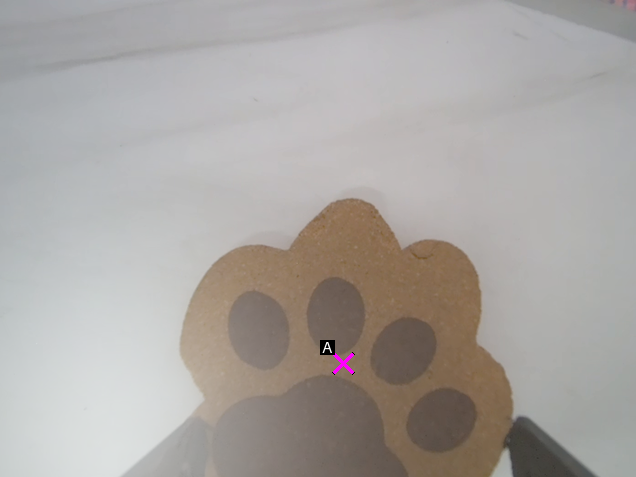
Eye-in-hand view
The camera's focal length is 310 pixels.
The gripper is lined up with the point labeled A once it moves two millimetres to the left and eighteen millimetres up.
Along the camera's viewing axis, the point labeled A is ninety-six millimetres out.
